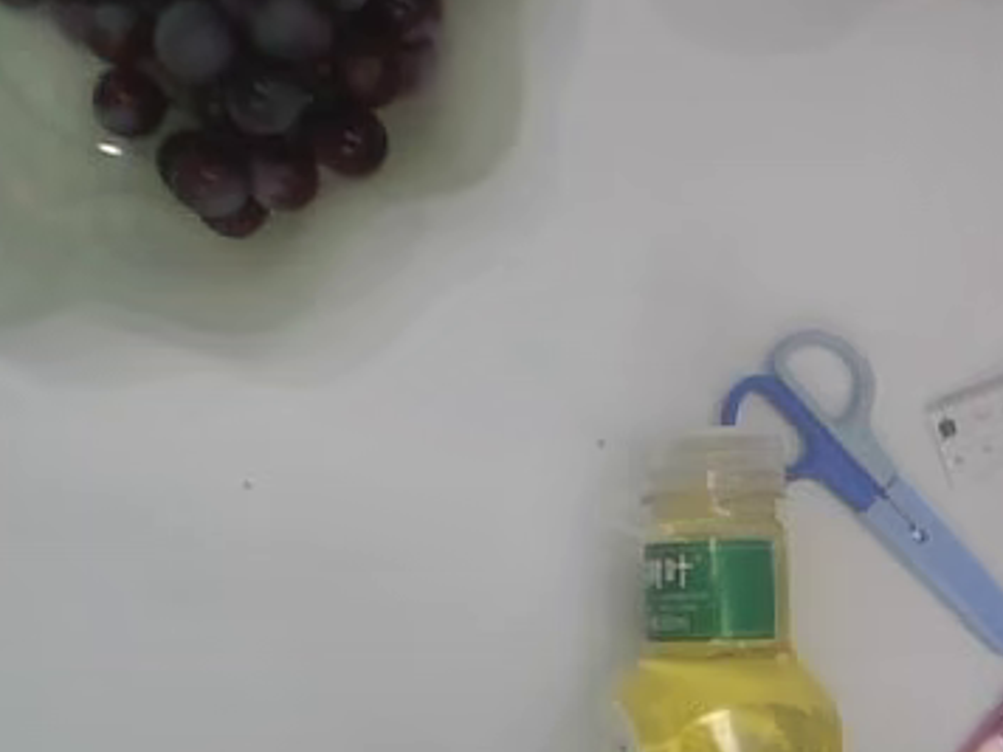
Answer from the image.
<question>Quick check: width of the grape near (192,40)? Tell me briefly.</question>
<answer>The true width of the grape near (192,40) is 18 mm.</answer>
<question>From this vantage point, how far off is the grape near (192,40)? Tell me briefly.</question>
<answer>The depth of the grape near (192,40) is 332 mm.</answer>
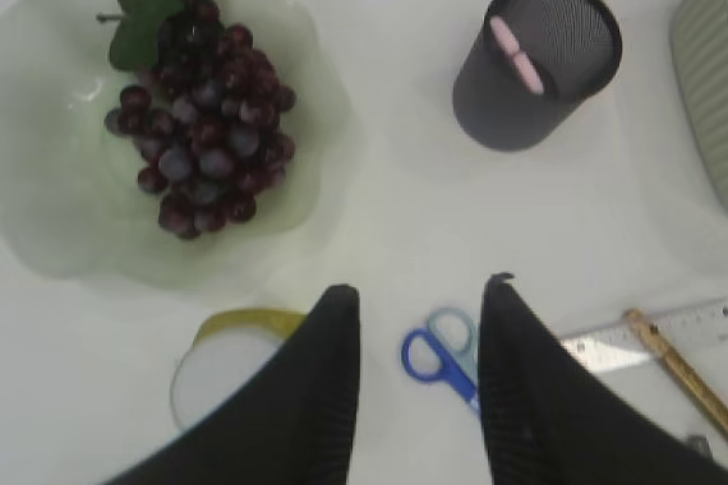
<question>From this vantage point, how far off is the grape near (174,162)? Tell me briefly.</question>
<answer>The depth of the grape near (174,162) is 345 mm.</answer>
